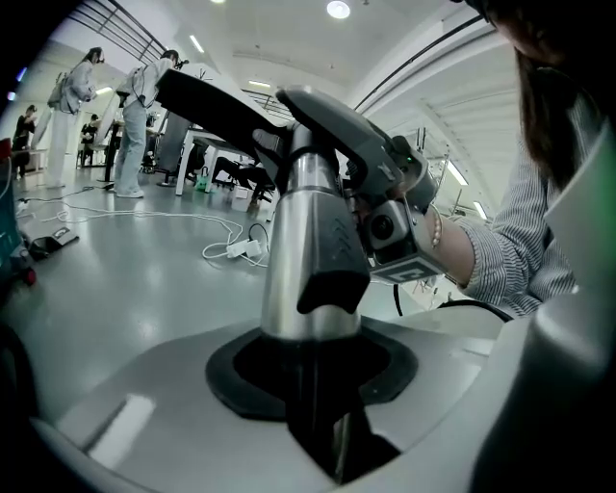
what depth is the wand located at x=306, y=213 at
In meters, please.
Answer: About 0.06 m.
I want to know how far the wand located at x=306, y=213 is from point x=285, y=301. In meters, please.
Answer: Approximately 0.04 m.
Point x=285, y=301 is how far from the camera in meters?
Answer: 0.05 m from the camera.
